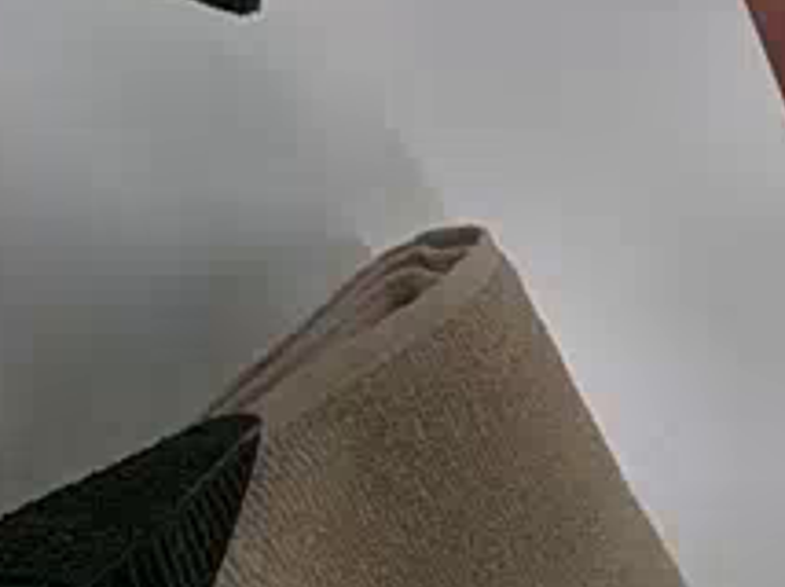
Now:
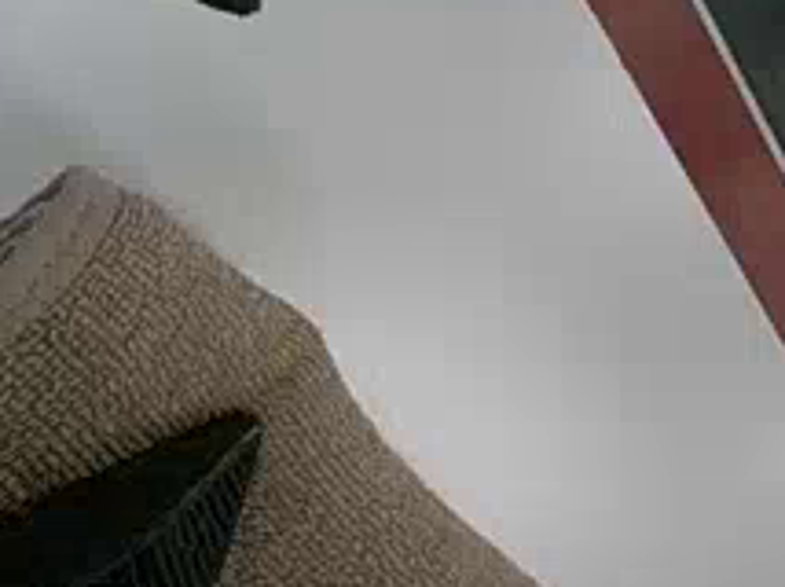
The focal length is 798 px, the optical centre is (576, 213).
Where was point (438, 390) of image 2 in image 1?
[611, 399]
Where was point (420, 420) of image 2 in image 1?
[596, 421]
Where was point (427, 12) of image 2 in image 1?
[636, 76]
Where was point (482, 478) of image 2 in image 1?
[634, 473]
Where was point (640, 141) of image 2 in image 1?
out of view
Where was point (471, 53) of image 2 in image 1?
[665, 111]
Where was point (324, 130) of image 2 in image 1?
[553, 182]
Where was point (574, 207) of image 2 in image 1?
[729, 248]
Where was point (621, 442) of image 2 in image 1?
[741, 455]
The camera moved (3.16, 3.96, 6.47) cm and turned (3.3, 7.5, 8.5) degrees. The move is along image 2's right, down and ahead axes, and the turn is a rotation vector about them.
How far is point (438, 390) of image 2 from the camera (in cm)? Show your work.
Match in image 1: (611, 399)
Lens distortion: small
Without the rotation = (611, 399) rotated by (-3.3, -7.5, -8.5) degrees = (537, 449)
Shift in x = 537 - 438 = 99 px
Pixels from centre = 537 - 576 = -39 px
Depth = (focal length × move right - pixels from centre × move ahead) / shift = (798 × 3.16 - (-39) × 6.47) / 99 = (2521.68 - (-252.33)) / 99 = 2774.01 / 99 = 28.0 cm
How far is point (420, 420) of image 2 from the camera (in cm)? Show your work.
Match in image 1: (596, 421)
Lens distortion: small
Without the rotation = (596, 421) rotated by (-3.3, -7.5, -8.5) degrees = (526, 474)
Shift in x = 526 - 420 = 106 px
Pixels from centre = 526 - 576 = -50 px
Depth = (focal length × move right - pixels from centre × move ahead) / shift = (798 × 3.16 - (-50) × 6.47) / 106 = (2521.68 - (-323.5)) / 106 = 2845.18 / 106 = 26.8 cm
